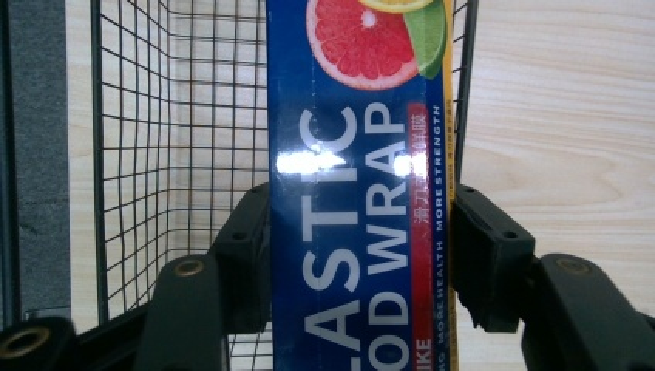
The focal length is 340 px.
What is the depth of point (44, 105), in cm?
77.1
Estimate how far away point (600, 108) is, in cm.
22.9
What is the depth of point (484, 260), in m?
0.070
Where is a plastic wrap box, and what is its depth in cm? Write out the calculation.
Position in the image: (359, 186)
Endpoints: (271, 185), (451, 185)
Size in pixels = 451 − 271 = 180 px
True size ≈ 3.9 cm
Depth = focal length × true size / size in pixels = 340 × 3.9 / 180 = 7.4 cm
